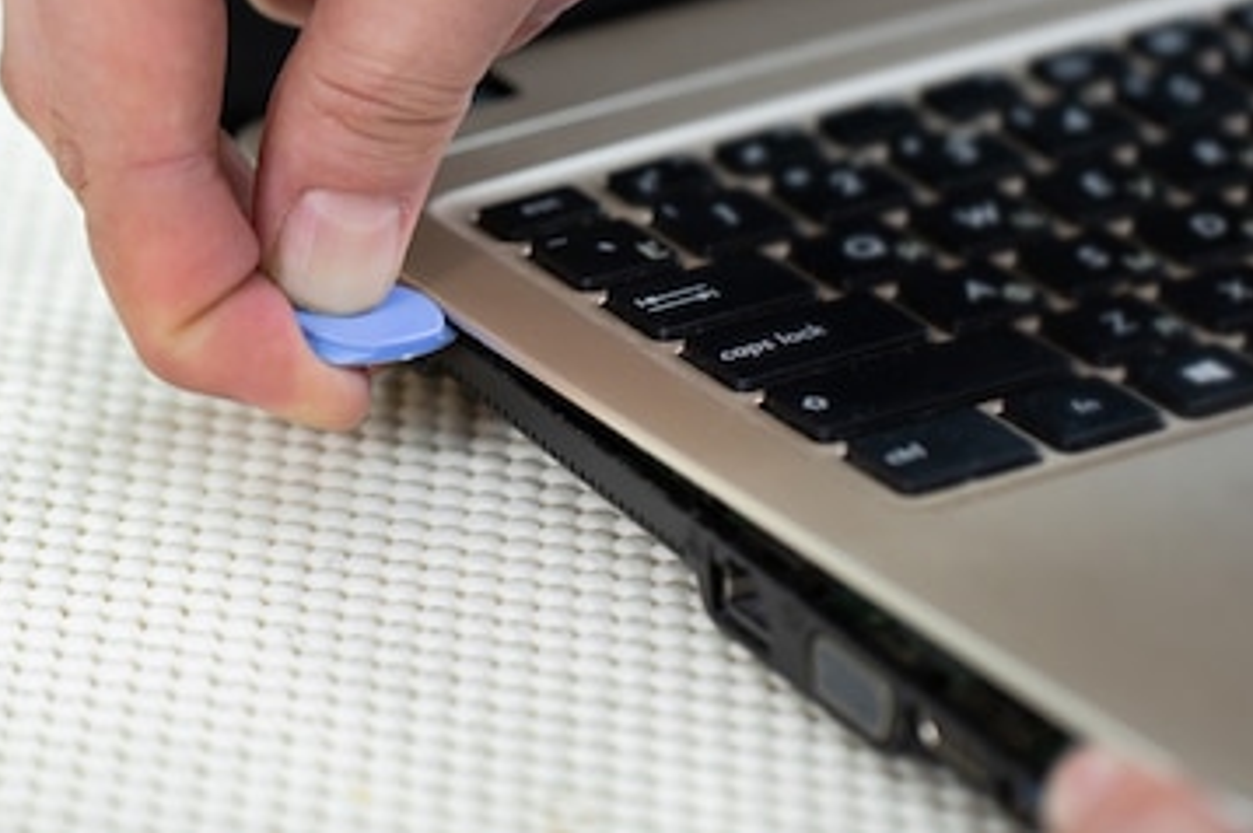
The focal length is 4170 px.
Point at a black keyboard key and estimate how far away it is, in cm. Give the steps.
Position in the image: (911, 383)
Endpoints: (771, 411), (1058, 355)
Apparent size = √((1058 - 771)² + (411 - 355)²) = 292 px
Actual size ≈ 3.6 cm
Distance from the camera = focal length × actual size / apparent size = 4170 × 3.6 / 292 = 51.4 cm
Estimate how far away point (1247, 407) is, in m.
0.51
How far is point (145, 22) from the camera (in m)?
0.50
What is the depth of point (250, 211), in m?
0.53
